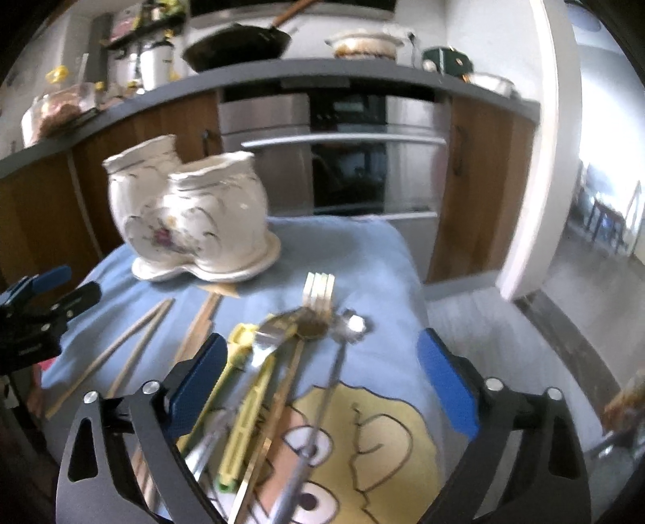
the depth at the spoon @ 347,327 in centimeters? 18.5
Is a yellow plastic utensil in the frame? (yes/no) yes
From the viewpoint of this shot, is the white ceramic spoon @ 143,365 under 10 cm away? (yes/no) white ceramic spoon not found
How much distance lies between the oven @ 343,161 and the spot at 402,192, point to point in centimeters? 18.9
